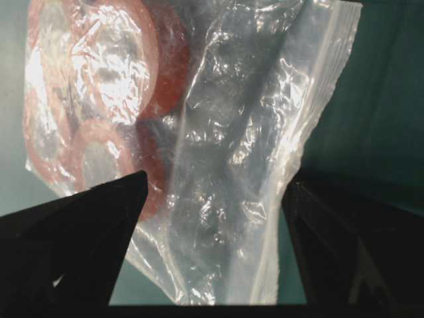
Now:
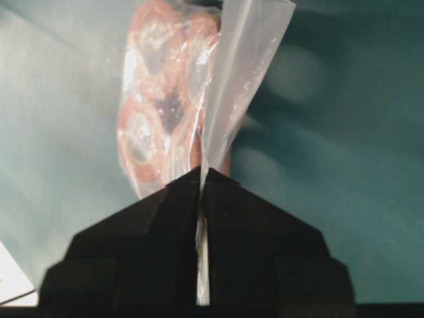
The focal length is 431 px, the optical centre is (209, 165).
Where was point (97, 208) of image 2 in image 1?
hidden
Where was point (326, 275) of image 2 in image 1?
on the gripper
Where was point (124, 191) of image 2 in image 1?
[37, 191]
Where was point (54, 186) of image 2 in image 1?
out of view
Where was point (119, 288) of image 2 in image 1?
on the gripper
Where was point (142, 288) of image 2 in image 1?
on the gripper
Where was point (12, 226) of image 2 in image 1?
out of view
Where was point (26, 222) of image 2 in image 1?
out of view
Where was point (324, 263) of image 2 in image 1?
on the gripper
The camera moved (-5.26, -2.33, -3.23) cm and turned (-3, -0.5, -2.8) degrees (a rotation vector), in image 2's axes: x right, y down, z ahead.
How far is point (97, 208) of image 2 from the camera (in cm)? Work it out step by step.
In image 1: hidden, so can't triangulate
Depth ≈ 37.3 cm
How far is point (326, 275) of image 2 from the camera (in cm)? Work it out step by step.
In image 1: it moves with the camera, so can't triangulate
Depth ≈ 7.7 cm
